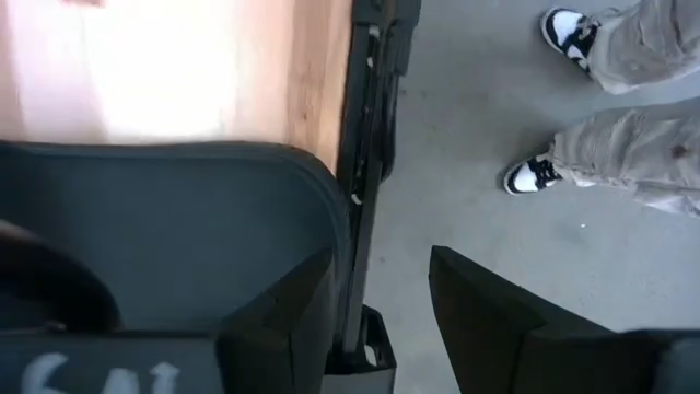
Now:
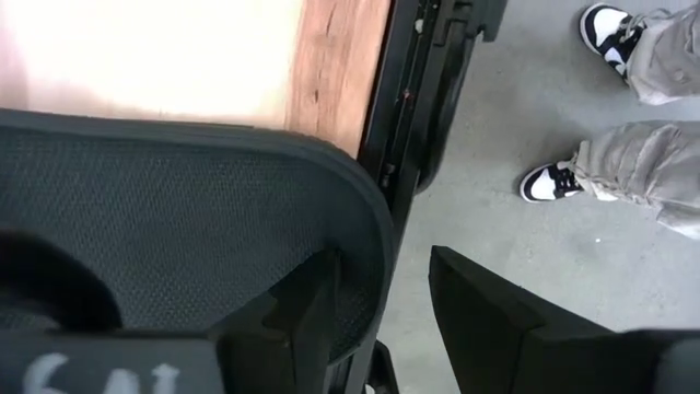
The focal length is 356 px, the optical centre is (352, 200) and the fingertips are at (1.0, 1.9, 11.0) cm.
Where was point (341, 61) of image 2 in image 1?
[319, 93]
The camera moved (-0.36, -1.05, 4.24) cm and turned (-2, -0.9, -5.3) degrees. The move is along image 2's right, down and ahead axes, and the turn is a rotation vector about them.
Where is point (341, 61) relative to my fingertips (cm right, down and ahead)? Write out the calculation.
In image 1: (319, 93)
Lens distortion: small
Corrected for the turn = (319, 93) rotated by (2, 0.9, 5.3) degrees = (335, 77)
Parallax in y = 77 − 61 = 16 px
Pixels from centre = 77 − 200 = -123 px
Depth = (focal length × move down − pixels from centre × move ahead) ÷ parallax = (356 × (-1.05) − (-123) × 4.24) ÷ 16 = (-373.8 − (-521.52)) ÷ 16 = 147.72 ÷ 16 = 9.2 cm
Right of the camera = (x − centre x) × depth ÷ focal length = (341 − 352) × 9.2 ÷ 356 = -0.3 cm
Down from the camera = (y − centre y) × depth ÷ focal length = (61 − 200) × 9.2 ÷ 356 = -3.6 cm
From the fingertips = (right, down, depth) − fingertips = (-0.3, -3.6, 9.2) − (1.0, 1.9, 11.0) = (-1.3, -5.5, -1.8) cm
Between the fingers? no
